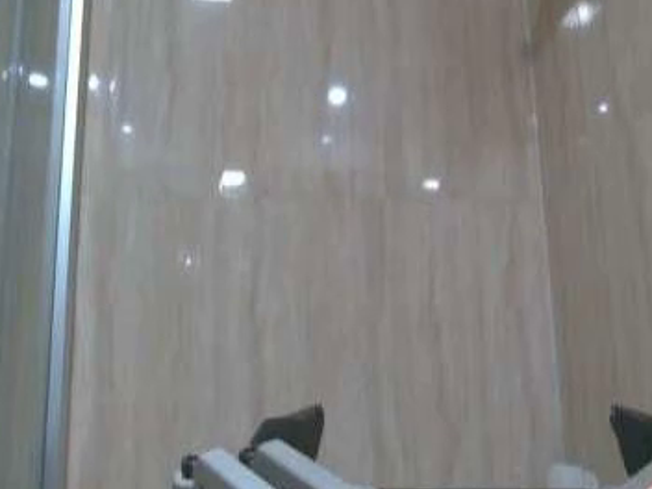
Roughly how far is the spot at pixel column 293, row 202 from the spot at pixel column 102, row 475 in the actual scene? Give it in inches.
Somewhere around 22.5 in.
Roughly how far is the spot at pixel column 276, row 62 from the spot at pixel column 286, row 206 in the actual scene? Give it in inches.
Somewhere around 10.8 in.
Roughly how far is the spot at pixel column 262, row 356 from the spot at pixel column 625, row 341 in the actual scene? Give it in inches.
Somewhere around 30.5 in.
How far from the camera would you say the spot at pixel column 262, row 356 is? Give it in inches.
Depth: 54.4 in.
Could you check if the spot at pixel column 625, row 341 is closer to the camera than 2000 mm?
Yes
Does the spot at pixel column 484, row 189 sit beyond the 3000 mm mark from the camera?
No
